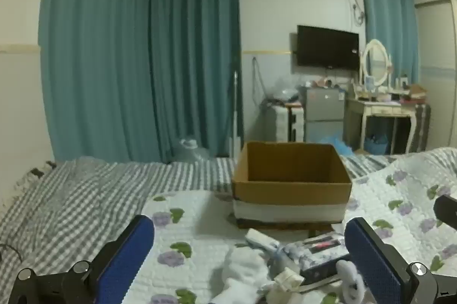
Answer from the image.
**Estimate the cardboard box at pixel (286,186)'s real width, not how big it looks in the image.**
209 millimeters, roughly.

